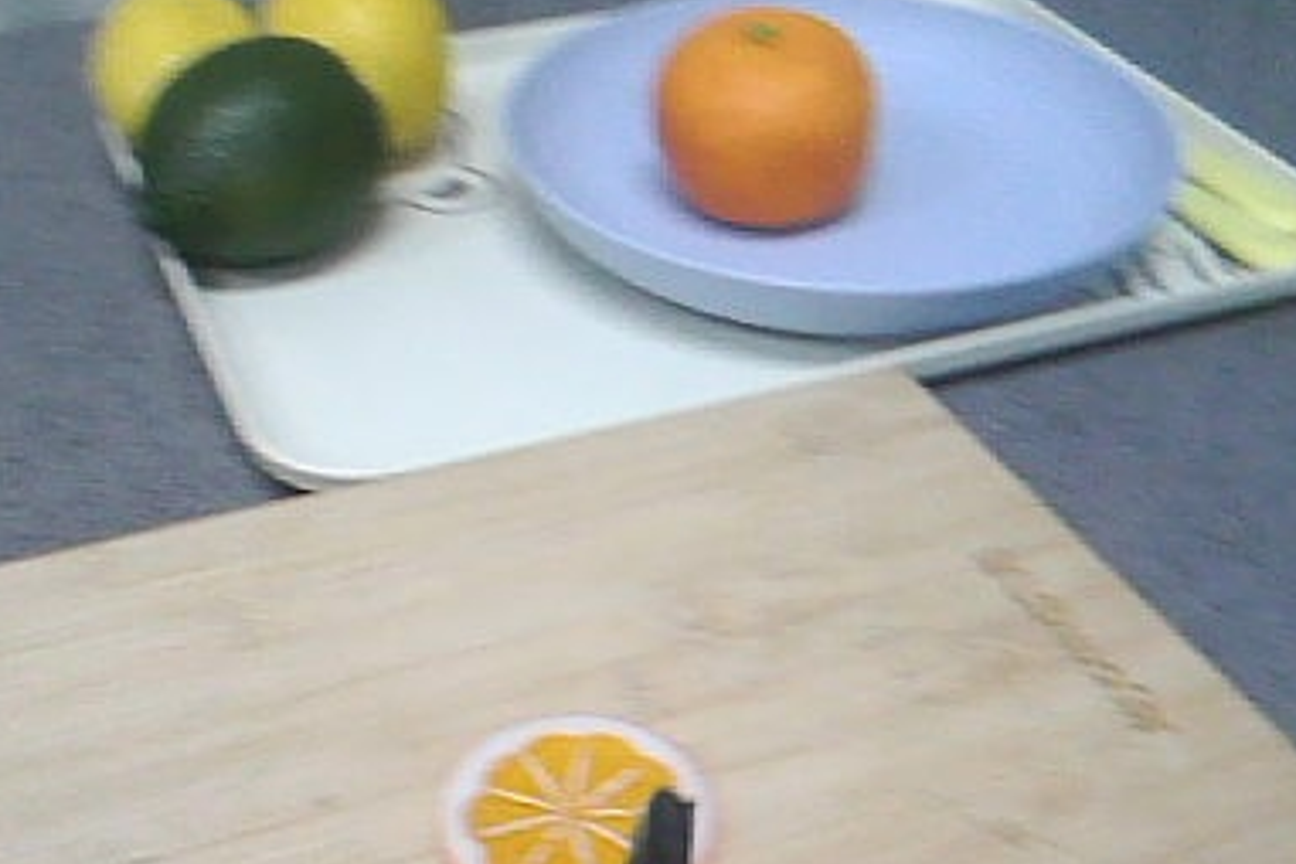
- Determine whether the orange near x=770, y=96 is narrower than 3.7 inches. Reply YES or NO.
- YES.
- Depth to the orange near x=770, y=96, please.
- 20.6 inches.
